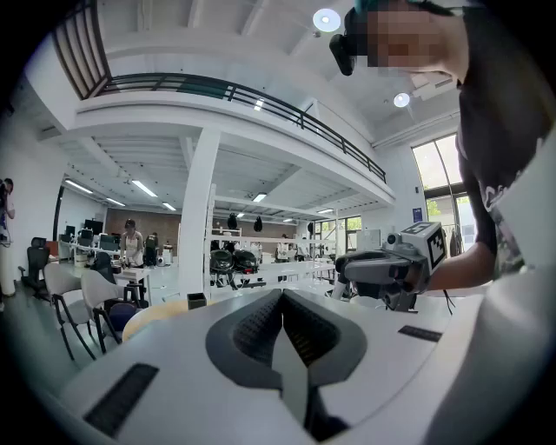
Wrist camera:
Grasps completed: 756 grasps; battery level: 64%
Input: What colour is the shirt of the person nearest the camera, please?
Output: Black or very dark
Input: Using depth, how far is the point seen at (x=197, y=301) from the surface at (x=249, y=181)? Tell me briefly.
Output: Around 3.12 metres.
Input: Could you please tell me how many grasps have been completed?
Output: 756 grasps
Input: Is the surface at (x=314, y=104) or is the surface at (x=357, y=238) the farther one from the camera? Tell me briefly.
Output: The surface at (x=357, y=238), by depth.
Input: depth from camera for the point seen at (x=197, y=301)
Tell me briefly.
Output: 0.52 metres or so.
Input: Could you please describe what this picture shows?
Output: A wide-angle view from a gripper over a light tabletop shows a bright, two-level workspace with chairs, desks and shelving, and a person close by on the right holding a device.
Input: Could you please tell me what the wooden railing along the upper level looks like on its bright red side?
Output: The railing along the upper level is actually dark, not bright red.
